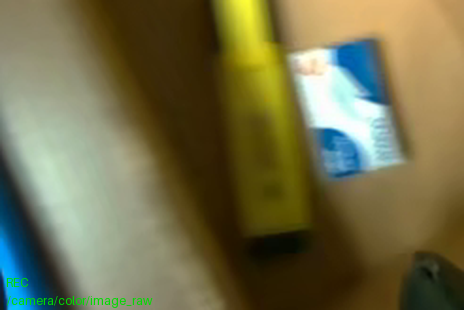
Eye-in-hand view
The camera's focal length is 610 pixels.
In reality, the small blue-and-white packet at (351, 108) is three centimetres wide.
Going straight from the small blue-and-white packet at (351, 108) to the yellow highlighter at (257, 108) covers four centimetres.
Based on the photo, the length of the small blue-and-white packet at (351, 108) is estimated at five centimetres.
